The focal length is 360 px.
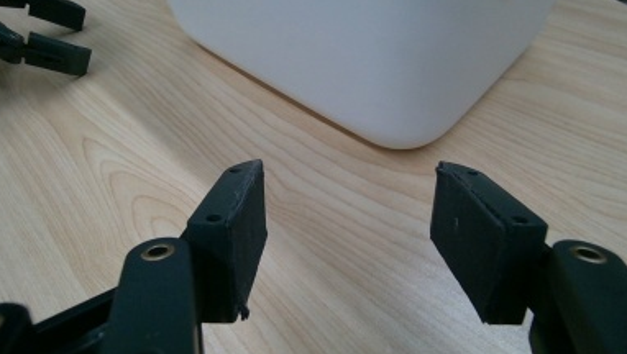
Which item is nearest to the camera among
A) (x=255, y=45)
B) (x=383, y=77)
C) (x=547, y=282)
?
(x=547, y=282)

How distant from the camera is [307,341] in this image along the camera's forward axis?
0.154 meters

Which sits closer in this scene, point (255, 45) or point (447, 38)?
point (447, 38)

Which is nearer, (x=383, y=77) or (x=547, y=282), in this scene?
(x=547, y=282)

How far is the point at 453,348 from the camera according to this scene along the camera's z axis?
14.5 cm

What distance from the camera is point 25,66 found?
0.318 meters

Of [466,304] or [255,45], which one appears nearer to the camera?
[466,304]

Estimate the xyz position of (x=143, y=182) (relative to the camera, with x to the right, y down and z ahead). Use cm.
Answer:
(-10.4, 0.3, 22.0)

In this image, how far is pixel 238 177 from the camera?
0.309 feet

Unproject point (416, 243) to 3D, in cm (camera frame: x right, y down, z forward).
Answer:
(5.0, 3.3, 17.4)

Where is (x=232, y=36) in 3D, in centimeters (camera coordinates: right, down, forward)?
(-5.3, -9.1, 23.3)

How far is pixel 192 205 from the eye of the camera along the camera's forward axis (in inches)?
8.05

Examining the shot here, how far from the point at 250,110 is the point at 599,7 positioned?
0.280 meters

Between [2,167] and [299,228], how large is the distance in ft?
0.701

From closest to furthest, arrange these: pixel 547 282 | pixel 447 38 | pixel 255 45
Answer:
pixel 547 282 < pixel 447 38 < pixel 255 45

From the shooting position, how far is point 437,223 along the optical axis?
0.103 meters

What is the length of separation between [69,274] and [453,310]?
0.630ft

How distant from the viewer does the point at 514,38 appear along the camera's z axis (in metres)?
0.190

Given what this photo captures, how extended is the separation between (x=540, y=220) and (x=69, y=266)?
21.7cm

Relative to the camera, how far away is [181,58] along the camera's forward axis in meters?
0.296

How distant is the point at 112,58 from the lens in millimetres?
310

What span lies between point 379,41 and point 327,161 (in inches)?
3.28

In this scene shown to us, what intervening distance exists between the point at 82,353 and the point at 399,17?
0.135 meters
